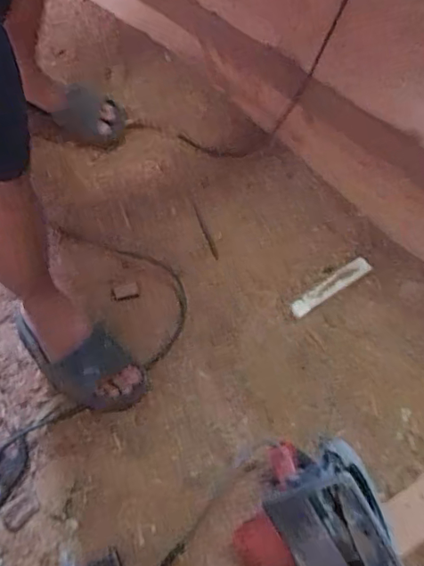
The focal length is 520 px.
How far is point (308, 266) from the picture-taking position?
3.466 feet

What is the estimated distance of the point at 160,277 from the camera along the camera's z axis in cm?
105.0

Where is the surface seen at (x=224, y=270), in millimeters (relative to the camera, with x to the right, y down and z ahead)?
(25, -25, 1074)

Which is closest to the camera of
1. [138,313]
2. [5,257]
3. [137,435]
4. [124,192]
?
[5,257]

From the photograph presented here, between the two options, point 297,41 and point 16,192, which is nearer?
point 16,192

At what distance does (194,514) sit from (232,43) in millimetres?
925

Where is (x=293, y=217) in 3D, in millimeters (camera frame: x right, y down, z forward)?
(172, -136, 1098)

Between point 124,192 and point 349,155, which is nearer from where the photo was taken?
point 349,155

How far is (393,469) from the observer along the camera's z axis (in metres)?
0.881

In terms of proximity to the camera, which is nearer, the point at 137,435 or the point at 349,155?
the point at 137,435

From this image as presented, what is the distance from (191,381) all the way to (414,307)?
1.506 feet

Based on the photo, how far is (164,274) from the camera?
1054 mm

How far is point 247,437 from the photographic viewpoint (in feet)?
2.995

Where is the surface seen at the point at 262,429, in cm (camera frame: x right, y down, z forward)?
(8.9, 25.8, 91.9)

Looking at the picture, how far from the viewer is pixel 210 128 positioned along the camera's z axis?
1.176 metres

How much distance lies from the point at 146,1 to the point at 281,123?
17.07 inches

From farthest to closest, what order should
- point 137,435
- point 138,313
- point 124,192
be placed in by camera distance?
1. point 124,192
2. point 138,313
3. point 137,435

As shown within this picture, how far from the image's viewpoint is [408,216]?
3.434 feet

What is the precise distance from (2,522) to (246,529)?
0.377 metres

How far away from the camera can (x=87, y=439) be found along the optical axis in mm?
889

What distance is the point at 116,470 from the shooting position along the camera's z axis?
872 millimetres

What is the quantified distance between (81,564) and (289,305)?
22.49 inches

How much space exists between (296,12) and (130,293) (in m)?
0.593
